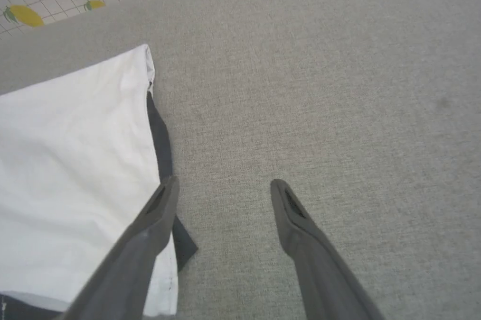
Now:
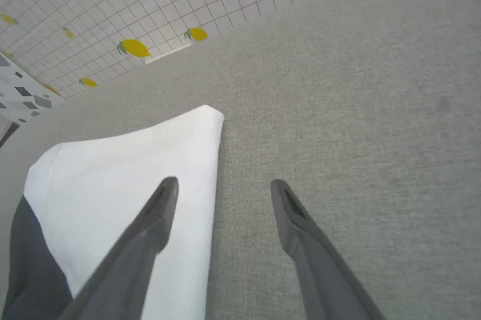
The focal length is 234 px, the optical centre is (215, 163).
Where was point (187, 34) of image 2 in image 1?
[87, 6]
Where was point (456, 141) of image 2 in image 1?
[233, 87]
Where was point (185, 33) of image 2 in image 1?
[85, 5]
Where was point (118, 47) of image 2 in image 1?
[5, 13]
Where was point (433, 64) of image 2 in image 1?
[235, 39]
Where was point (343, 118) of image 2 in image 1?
[174, 74]
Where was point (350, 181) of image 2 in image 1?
[169, 115]
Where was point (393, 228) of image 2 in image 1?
[187, 141]
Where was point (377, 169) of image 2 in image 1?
[186, 106]
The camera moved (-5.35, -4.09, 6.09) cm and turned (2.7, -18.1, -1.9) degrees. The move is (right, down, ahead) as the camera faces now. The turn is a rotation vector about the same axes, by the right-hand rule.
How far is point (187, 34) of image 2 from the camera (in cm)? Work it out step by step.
Same point in image 1: (87, 6)
Lens distortion: too large to triangulate
Estimated depth ≈ 83.8 cm
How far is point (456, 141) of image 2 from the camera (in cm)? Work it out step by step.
Same point in image 1: (233, 87)
Lens distortion: too large to triangulate
Estimated depth ≈ 12.1 cm
